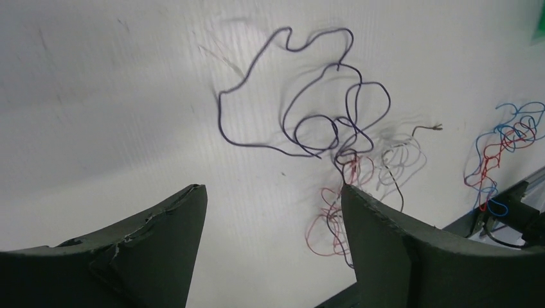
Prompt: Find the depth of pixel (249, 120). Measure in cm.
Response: 25.2cm.

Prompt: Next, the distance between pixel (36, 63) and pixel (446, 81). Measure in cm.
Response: 42.4cm.

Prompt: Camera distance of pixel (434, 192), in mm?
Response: 477mm.

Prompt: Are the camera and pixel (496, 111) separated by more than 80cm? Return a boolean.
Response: False

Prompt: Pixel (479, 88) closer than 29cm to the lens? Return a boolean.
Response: False

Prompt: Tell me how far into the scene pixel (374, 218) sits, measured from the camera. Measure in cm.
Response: 9.9cm.

